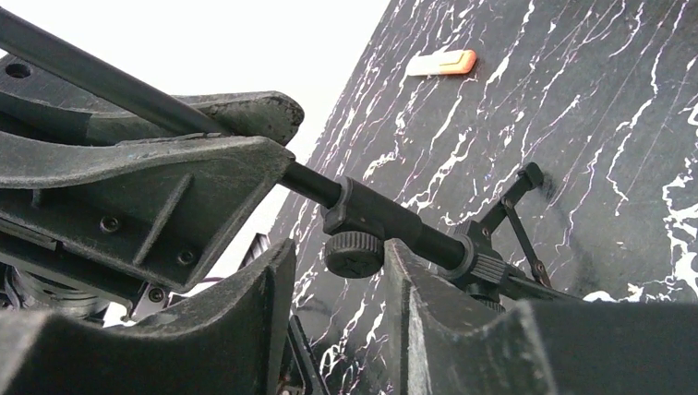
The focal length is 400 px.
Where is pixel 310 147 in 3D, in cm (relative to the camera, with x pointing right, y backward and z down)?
(-7.0, -73.2, -9.2)

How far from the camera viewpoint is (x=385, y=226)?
0.489 feet

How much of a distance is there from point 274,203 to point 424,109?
39.4 cm

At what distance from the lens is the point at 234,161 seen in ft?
0.41

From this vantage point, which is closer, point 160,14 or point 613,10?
point 613,10

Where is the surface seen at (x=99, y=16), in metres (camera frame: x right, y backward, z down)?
(-0.366, -0.590, -0.266)

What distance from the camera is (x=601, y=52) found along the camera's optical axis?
275 mm

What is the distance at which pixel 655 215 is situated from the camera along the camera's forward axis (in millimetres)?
204

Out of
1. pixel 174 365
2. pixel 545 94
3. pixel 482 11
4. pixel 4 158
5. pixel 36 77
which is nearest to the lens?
pixel 174 365

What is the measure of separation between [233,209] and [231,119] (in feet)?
0.10

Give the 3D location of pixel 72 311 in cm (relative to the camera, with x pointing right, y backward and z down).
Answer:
(-15.0, -21.8, 6.2)

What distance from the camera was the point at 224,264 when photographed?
29.82 inches

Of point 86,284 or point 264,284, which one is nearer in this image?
point 264,284

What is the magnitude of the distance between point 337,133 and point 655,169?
1.569 ft

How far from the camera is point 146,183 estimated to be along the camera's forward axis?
13.8 cm

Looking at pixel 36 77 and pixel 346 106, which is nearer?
pixel 36 77

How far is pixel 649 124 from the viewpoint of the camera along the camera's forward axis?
226mm

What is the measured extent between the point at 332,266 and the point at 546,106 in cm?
23.8

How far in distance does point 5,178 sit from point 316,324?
371mm

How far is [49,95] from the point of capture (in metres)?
0.15

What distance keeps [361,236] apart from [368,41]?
0.63 m

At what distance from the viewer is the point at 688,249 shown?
18.6 centimetres

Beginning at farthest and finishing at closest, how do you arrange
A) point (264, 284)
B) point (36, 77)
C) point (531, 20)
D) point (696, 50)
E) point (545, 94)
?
point (531, 20), point (545, 94), point (696, 50), point (36, 77), point (264, 284)
